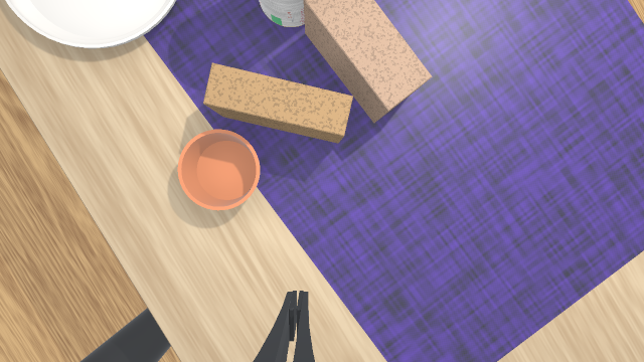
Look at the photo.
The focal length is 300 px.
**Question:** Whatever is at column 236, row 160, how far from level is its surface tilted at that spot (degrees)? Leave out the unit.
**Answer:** 0

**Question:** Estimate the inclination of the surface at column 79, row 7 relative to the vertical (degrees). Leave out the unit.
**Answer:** 90

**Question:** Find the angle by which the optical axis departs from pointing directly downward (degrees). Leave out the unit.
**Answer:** 2

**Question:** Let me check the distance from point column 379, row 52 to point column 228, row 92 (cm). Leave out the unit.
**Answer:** 13

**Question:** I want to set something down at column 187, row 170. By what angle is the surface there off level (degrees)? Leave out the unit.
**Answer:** 81

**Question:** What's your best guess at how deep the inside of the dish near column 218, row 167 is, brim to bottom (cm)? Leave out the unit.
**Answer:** 3

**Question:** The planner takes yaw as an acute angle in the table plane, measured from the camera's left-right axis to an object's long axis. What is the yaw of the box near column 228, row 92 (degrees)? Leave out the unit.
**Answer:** 13

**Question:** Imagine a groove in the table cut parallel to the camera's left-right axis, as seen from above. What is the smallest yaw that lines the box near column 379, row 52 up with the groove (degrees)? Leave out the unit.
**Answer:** 52

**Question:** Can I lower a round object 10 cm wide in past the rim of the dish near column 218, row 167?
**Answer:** No.

